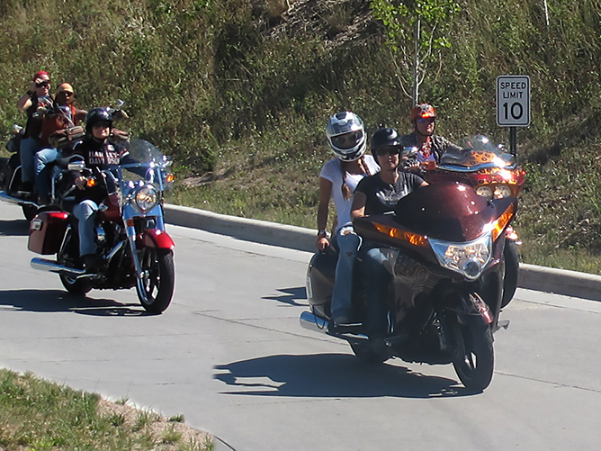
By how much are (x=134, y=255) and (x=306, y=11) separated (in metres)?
22.6

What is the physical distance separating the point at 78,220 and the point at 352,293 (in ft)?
16.4

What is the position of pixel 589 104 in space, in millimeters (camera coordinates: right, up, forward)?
(4107, 1712, 27375)

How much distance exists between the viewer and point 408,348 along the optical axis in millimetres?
12114

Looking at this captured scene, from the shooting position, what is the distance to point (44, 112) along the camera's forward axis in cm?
2403

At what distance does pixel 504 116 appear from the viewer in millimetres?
21849

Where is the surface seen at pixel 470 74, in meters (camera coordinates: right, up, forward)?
(2.63, 2.34, 29.85)

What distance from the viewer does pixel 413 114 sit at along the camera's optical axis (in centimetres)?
1826

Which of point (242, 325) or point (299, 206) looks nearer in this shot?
point (242, 325)

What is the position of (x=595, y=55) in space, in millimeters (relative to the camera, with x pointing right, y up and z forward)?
(4433, 2558, 29008)

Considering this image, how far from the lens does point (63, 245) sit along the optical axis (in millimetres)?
17230

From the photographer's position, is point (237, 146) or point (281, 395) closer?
point (281, 395)

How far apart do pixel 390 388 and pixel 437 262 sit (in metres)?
1.43

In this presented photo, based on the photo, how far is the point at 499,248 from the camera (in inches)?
466

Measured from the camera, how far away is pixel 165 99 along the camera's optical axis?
1363 inches

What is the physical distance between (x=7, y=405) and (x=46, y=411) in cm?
24

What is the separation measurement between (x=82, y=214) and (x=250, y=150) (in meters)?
14.2

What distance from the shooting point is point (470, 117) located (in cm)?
2860

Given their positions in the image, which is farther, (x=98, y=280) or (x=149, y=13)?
(x=149, y=13)

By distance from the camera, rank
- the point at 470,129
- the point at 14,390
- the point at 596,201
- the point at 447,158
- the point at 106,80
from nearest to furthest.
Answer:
the point at 14,390 → the point at 447,158 → the point at 596,201 → the point at 470,129 → the point at 106,80

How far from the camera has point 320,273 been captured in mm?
13045

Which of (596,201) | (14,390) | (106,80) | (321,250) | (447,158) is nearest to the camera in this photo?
(14,390)

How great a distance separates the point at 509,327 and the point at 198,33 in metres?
23.5
